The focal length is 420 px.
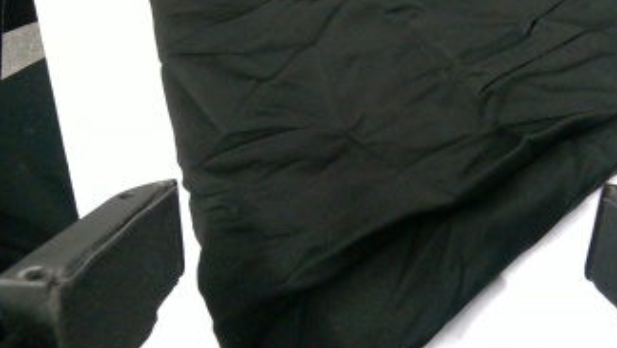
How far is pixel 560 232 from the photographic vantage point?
119 millimetres

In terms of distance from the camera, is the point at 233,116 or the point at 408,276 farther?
the point at 233,116

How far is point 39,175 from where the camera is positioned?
0.272 meters

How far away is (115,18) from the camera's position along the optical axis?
220mm

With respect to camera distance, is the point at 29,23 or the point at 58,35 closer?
the point at 58,35

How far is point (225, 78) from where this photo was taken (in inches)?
6.49

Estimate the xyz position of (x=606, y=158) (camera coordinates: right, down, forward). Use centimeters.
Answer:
(9.2, -0.5, 12.0)

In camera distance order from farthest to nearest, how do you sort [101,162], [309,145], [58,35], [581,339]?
[58,35] > [101,162] > [309,145] > [581,339]

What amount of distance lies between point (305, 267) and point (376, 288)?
0.067ft

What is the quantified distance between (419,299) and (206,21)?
0.147m

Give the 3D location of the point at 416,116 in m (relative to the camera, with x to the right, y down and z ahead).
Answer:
(0.037, -0.020, 0.139)

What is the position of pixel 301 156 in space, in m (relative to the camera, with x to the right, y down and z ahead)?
(-0.002, -0.006, 0.139)

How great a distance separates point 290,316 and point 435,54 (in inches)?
4.15

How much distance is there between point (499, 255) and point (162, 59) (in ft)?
0.493

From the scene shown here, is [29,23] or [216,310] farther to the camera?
[29,23]

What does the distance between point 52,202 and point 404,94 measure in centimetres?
23.4

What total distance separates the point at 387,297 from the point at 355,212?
0.026 meters

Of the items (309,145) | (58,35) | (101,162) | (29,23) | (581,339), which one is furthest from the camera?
(29,23)

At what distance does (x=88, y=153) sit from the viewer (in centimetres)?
17.2

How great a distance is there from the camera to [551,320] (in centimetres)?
10.8

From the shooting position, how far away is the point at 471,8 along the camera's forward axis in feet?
0.521

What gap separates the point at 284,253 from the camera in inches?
4.80

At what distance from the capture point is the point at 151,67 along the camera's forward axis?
194 millimetres
